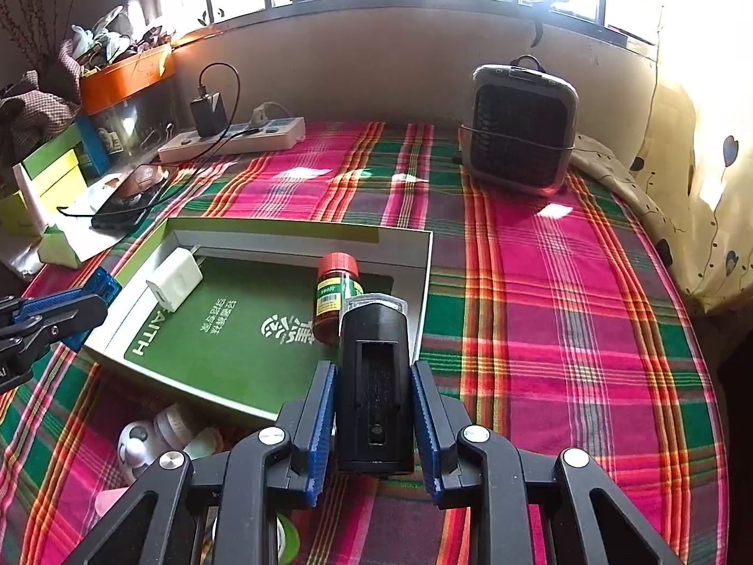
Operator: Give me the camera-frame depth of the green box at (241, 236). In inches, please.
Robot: 10.5 in
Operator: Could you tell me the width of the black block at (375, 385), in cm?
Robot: 2.4 cm
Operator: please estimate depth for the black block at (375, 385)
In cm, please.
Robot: 10.6 cm
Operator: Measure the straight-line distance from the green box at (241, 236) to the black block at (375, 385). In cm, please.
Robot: 20.9 cm
